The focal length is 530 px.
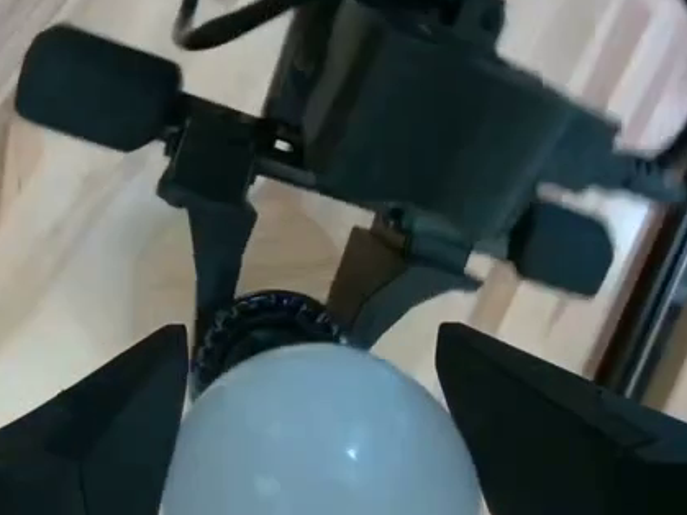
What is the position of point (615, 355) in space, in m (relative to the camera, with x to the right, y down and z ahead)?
(0.243, 0.088, 0.515)

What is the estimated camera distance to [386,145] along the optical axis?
0.11 meters

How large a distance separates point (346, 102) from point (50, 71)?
0.263ft

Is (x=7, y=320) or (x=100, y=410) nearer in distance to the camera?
(x=100, y=410)

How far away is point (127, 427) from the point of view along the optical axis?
0.07 meters

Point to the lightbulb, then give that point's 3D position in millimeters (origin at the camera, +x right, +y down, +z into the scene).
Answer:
(323, 450), at (-3, 30, 84)

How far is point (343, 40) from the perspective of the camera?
0.334 ft

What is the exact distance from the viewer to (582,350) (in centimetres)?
50.8

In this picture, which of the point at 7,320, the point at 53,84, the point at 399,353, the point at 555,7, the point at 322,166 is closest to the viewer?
the point at 322,166

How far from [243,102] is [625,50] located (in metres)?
0.39

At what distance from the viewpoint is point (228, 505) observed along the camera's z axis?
8.2 centimetres

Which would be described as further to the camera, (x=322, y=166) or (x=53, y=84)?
(x=53, y=84)

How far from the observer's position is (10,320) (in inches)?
13.39

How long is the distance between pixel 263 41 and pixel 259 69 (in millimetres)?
23

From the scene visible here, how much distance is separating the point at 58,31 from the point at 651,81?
0.59m

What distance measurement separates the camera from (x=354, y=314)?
186 millimetres

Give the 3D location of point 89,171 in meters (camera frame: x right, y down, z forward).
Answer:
(-0.182, -0.062, 0.366)

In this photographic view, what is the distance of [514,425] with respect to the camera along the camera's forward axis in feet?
0.28
